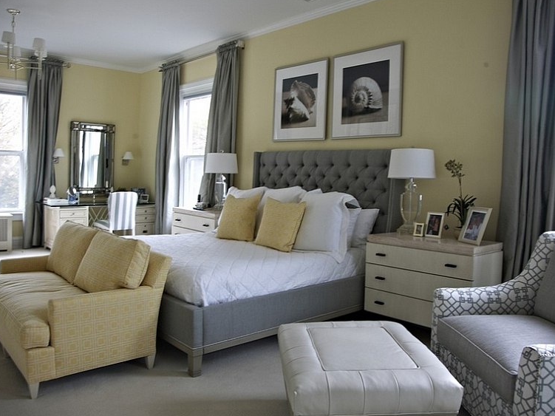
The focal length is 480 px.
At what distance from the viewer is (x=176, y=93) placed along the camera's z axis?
21.4 ft

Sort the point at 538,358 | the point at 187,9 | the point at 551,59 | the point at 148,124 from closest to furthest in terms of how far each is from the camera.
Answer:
the point at 538,358 < the point at 551,59 < the point at 187,9 < the point at 148,124

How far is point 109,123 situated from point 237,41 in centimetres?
298

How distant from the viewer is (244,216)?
4011 mm

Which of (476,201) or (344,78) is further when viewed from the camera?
(344,78)

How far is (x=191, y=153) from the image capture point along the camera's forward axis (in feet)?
21.6

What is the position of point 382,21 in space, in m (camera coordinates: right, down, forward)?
(0.89, -1.58, 4.07)

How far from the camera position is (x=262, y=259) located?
3.19m

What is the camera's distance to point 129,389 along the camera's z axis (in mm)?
2559

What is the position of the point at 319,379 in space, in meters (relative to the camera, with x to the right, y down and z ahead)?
(0.16, 0.64, 1.80)

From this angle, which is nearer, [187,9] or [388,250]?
[388,250]

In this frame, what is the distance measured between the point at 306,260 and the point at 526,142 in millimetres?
1616

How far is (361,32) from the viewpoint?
423 cm

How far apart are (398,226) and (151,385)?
7.17 ft

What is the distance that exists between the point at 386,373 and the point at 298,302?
4.63 ft

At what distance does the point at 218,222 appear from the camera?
451 centimetres

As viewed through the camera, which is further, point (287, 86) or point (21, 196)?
point (21, 196)

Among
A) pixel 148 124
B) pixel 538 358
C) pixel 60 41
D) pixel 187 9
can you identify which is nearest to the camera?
pixel 538 358

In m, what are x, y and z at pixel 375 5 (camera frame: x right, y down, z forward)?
(0.84, -1.74, 4.12)

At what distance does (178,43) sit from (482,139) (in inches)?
159

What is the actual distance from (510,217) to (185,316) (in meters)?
2.16

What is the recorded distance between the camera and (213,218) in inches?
196

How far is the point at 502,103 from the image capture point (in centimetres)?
332
